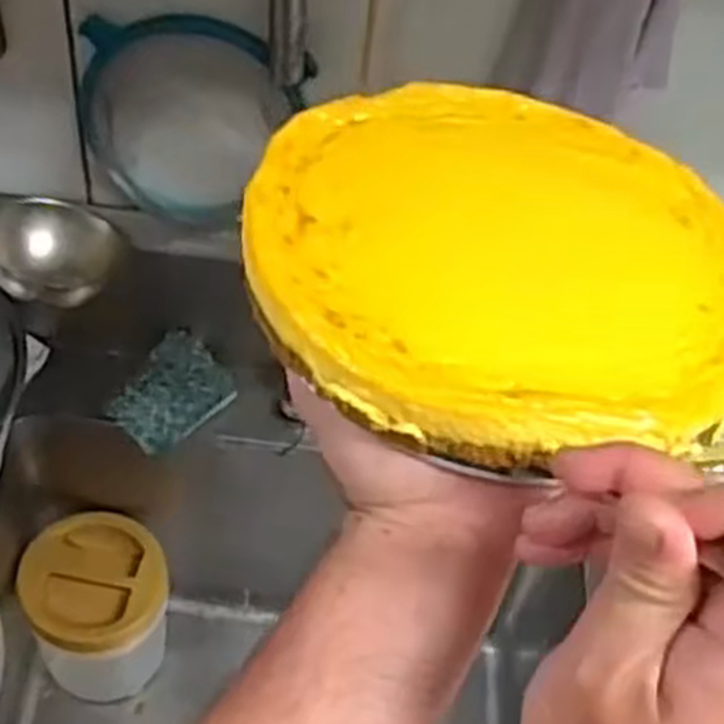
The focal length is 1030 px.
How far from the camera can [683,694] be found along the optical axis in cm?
29.2

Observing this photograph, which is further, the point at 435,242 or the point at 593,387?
the point at 435,242

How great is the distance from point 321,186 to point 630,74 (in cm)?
38.5

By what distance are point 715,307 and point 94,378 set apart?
705 millimetres

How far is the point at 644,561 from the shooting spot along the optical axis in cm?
29.6

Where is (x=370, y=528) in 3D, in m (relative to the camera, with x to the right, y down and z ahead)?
(0.003, 0.062, 0.380)

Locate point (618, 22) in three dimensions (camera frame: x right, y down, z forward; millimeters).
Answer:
(166, -221, 704)

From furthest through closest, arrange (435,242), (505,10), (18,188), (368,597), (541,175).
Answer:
1. (18,188)
2. (505,10)
3. (541,175)
4. (435,242)
5. (368,597)

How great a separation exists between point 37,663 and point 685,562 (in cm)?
90.4

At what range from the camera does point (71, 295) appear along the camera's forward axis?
821 millimetres

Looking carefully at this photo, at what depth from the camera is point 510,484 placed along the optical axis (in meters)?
0.380

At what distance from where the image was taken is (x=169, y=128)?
2.549 feet

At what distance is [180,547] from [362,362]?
2.576 ft

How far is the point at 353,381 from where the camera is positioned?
36.3cm

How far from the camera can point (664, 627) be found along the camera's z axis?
0.991 ft

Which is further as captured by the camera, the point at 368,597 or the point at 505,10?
the point at 505,10

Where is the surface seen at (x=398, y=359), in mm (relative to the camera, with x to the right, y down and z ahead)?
(13, -1, 366)

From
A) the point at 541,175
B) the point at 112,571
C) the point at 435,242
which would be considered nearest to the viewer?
the point at 435,242

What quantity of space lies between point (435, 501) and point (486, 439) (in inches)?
1.41

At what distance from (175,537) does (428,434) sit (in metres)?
0.782

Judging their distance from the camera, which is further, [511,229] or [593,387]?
[511,229]

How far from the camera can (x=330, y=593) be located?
1.208 ft

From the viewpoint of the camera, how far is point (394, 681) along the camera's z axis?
0.358 meters
